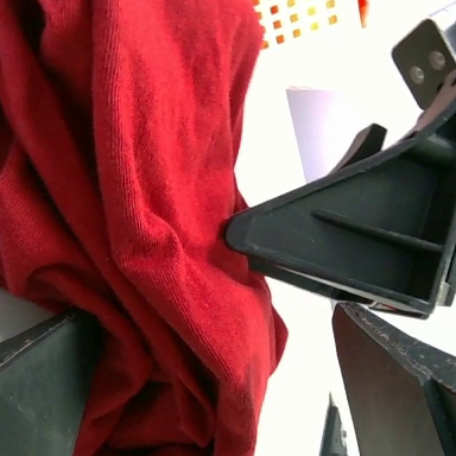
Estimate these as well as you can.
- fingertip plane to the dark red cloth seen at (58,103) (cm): 2.3
